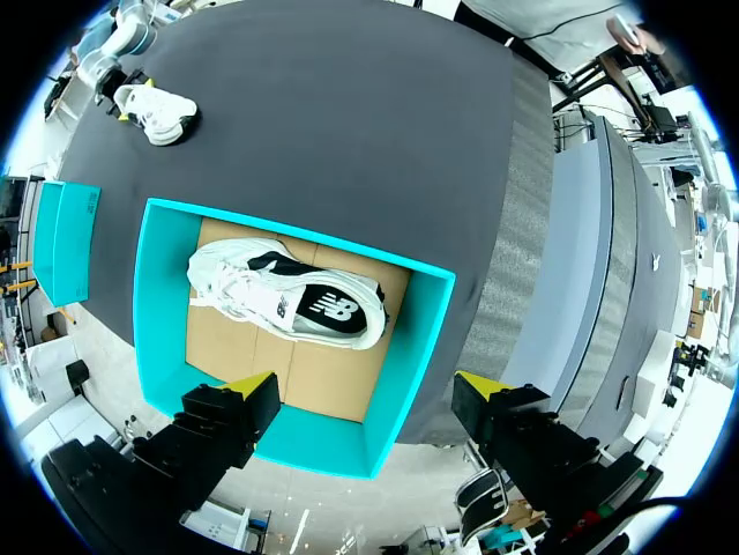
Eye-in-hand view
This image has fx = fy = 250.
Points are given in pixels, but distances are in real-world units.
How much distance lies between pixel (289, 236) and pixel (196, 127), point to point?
30.9 cm
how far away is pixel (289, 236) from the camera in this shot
34.5 cm
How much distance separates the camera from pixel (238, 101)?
30.8 cm
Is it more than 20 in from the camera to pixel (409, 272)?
no
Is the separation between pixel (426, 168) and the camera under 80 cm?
yes
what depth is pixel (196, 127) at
30.6 cm
